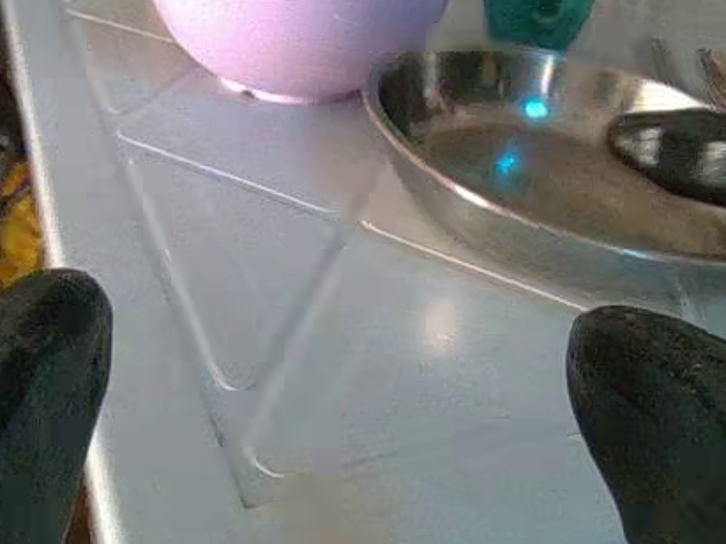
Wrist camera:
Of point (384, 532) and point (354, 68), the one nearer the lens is point (384, 532).
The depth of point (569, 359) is 10.5 cm.
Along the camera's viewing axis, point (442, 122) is 29.8 cm out.
